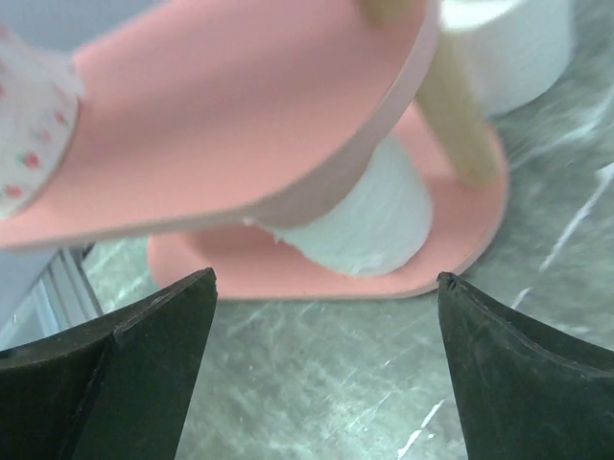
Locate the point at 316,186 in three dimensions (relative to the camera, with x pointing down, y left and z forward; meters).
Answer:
(-0.018, -0.004, 0.173)

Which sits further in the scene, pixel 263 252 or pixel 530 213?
pixel 263 252

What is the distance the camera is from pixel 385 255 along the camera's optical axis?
285 millimetres

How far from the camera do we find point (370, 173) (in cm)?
23.2

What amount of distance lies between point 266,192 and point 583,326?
223 mm

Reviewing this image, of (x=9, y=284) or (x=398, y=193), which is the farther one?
(x=9, y=284)

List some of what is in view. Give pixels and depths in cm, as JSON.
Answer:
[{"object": "wooden post", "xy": [457, 115], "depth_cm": 23.1}, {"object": "white roll", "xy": [367, 220], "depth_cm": 25.2}, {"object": "bottom board", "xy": [243, 264], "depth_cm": 40.3}]

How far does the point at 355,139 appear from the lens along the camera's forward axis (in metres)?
0.16

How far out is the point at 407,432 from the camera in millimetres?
292

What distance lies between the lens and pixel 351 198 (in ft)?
0.76

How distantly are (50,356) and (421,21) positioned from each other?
0.541 feet

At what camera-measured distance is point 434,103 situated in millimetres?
221

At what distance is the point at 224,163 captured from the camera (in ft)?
0.65

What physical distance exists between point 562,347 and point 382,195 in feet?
0.58

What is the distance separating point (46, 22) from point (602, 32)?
1.941 feet

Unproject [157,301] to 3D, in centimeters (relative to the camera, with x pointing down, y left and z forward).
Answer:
(1.9, 3.9, 11.3)

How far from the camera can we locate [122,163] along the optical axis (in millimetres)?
254

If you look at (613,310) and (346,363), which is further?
(346,363)
